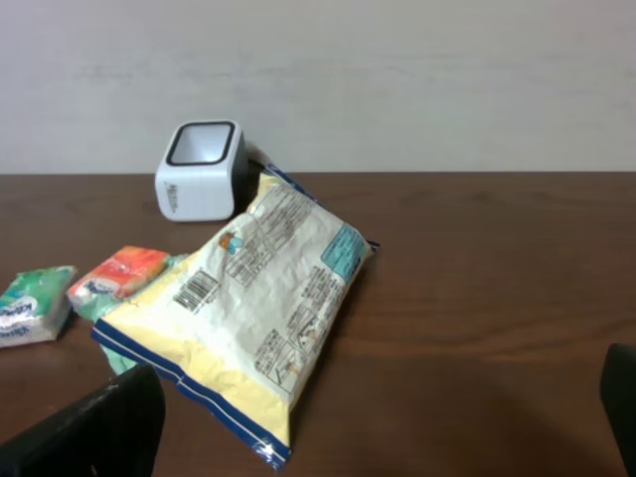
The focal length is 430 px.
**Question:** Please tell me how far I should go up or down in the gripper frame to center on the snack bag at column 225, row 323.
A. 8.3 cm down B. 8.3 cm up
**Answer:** A

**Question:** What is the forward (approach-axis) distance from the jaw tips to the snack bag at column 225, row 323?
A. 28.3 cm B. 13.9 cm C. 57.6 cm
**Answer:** B

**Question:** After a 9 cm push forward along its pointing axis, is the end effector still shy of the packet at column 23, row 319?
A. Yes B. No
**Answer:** A

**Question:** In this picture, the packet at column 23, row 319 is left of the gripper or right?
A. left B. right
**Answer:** A

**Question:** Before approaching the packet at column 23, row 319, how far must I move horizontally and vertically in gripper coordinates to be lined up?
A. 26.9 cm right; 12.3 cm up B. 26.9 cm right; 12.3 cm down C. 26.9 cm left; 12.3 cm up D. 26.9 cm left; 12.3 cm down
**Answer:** D

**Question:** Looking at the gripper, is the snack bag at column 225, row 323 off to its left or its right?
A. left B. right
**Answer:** A

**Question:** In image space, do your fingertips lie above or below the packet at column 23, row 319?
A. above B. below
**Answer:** B

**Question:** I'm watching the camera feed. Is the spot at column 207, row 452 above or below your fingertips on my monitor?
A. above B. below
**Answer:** B

